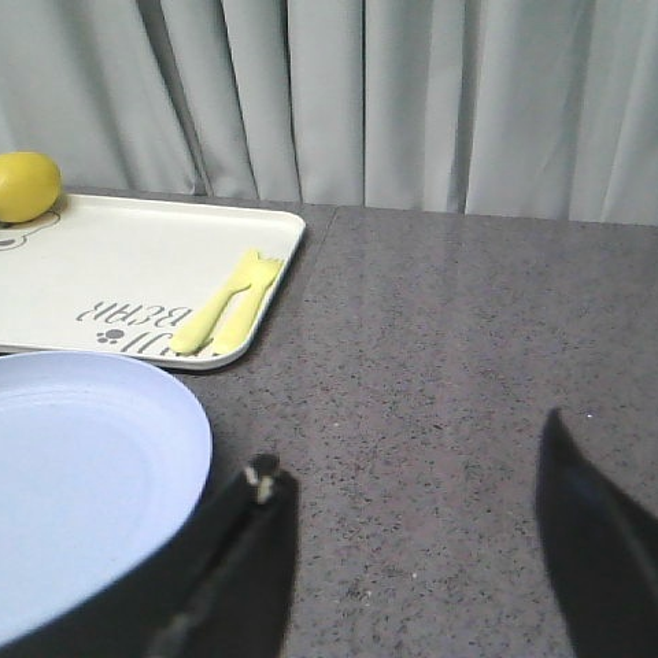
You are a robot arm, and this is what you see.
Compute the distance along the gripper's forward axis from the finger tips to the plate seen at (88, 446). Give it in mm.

About 264 mm along the axis.

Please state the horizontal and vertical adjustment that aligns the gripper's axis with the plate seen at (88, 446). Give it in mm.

It's 196 mm to the left and 152 mm down.

